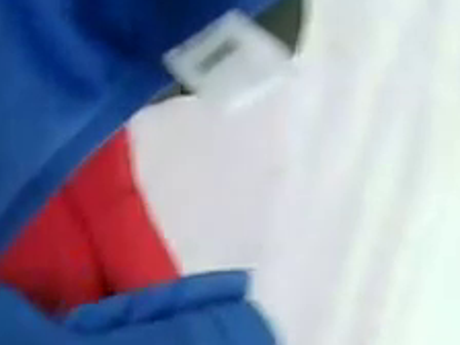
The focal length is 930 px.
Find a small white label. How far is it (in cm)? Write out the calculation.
Location: (235, 58)
Opposite edges: (189, 91), (271, 37)
Apparent span = √((271 − 189)² + (91 − 37)²) = 98 px
Actual span ≈ 1.3 cm
Distance from the camera = focal length × actual span / apparent span = 930 × 1.3 / 98 = 12.3 cm
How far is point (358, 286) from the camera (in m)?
0.18
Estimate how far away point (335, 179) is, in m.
0.17
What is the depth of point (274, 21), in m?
0.14
